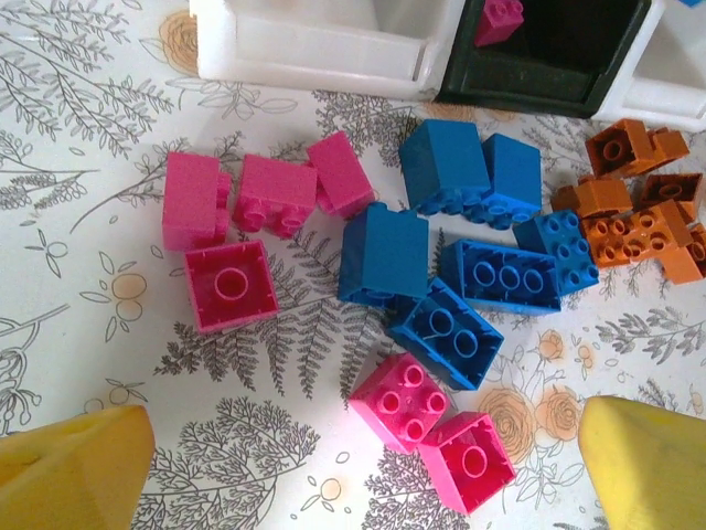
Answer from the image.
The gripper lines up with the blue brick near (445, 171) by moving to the right.
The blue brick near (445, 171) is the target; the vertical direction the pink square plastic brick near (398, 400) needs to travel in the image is up.
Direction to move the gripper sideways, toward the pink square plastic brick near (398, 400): right.
